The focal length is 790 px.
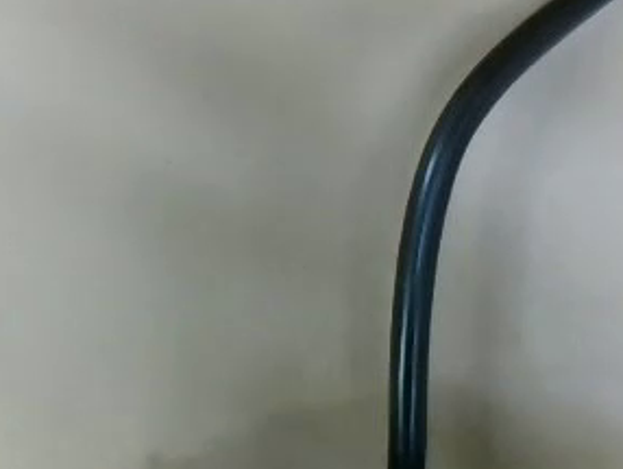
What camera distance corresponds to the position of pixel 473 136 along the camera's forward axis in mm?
139

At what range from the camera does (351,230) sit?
14.3 centimetres

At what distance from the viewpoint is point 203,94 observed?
0.463ft

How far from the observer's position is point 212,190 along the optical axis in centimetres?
14.3

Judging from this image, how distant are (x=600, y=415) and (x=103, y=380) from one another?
9.8 centimetres

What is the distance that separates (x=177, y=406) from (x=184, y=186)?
1.67 inches

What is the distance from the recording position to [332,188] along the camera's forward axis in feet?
0.466

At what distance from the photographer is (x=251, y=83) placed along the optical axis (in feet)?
0.461

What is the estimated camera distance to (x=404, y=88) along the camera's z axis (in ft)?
0.456

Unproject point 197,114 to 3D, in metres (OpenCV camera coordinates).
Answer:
(-0.021, -0.022, 0.142)

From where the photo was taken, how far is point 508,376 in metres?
0.145

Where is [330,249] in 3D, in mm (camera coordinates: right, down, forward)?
(3, 3, 143)

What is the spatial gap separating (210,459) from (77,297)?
0.041 metres

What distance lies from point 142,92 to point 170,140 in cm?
1.0

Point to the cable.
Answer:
(408, 319)
